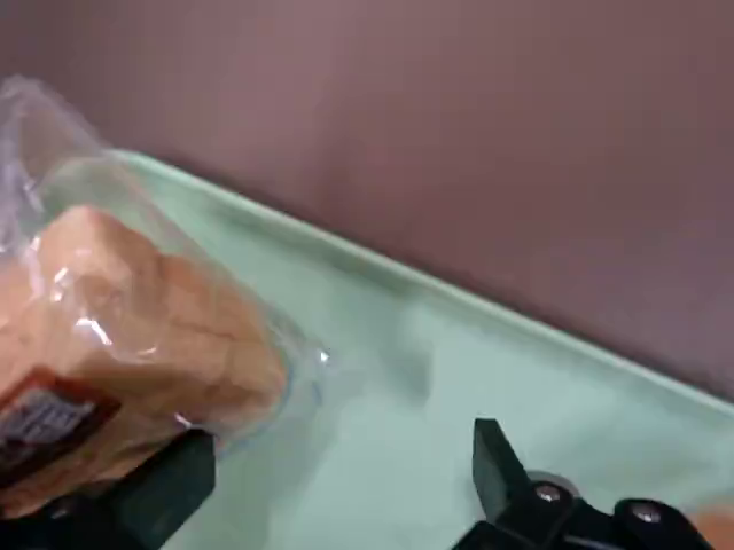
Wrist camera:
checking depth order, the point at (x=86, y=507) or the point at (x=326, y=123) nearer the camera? the point at (x=86, y=507)
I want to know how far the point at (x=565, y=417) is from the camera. 6.7 inches
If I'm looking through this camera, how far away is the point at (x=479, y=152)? 6.2 inches
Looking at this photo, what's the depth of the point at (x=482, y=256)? 6.4 inches
